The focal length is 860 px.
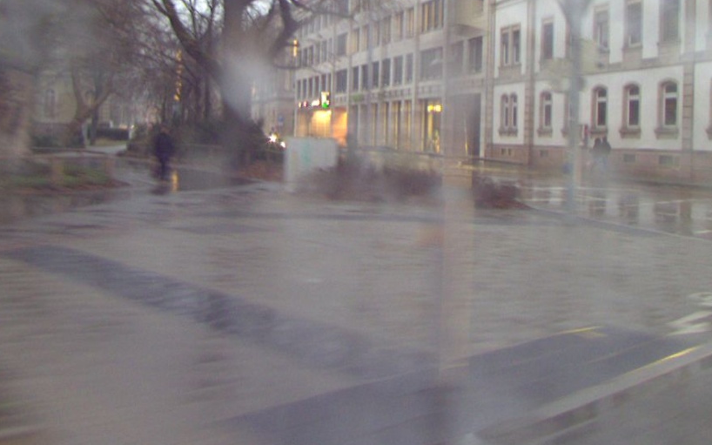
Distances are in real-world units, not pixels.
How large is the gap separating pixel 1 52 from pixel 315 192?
8.28 m

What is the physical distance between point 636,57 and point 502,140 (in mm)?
13353

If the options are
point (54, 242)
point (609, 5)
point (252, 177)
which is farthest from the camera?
point (609, 5)

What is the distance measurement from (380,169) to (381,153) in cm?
38

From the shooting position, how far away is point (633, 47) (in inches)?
1565

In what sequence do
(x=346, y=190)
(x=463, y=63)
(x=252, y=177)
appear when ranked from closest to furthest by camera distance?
(x=346, y=190)
(x=252, y=177)
(x=463, y=63)

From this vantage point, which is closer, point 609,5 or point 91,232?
point 91,232

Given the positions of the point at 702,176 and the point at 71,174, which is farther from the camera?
the point at 702,176

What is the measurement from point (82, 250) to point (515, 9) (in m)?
43.8

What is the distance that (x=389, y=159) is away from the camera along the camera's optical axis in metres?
22.6

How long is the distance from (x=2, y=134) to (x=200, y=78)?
26.4 meters

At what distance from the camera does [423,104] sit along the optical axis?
212 feet

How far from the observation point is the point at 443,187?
60.6ft

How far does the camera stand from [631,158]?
40354mm

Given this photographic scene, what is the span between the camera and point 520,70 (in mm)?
49654

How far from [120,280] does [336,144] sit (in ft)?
51.8

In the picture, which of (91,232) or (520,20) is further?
(520,20)

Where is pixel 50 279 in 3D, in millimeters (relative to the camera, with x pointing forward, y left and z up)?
(8046, 2895, -515)

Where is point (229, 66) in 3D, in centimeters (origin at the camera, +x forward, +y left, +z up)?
(3275, 493, 579)

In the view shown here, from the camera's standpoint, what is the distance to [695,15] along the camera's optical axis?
35.5 meters

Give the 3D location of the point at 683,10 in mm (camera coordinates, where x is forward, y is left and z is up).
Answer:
(36368, -13507, 8485)

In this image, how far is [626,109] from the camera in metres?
40.5

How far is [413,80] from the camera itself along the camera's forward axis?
6585 cm
